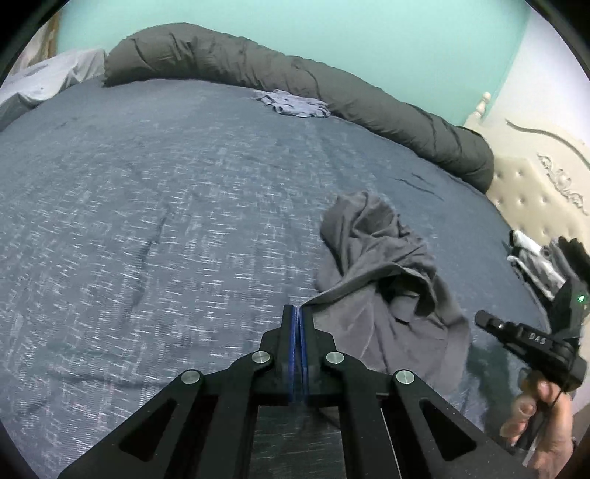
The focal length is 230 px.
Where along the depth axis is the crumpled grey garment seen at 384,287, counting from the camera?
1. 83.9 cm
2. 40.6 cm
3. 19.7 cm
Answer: 3
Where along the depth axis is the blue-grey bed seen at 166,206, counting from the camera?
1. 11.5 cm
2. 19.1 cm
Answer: 2
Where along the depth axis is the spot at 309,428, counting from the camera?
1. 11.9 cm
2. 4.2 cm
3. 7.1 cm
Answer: 1
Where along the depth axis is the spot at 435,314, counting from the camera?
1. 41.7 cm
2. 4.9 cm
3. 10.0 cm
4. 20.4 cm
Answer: 4
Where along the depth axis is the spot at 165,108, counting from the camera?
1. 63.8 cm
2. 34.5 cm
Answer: 2
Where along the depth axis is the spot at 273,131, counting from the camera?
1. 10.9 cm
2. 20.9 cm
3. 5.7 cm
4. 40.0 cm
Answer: 4
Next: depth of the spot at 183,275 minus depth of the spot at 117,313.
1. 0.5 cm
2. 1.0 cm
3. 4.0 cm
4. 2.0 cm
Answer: 3
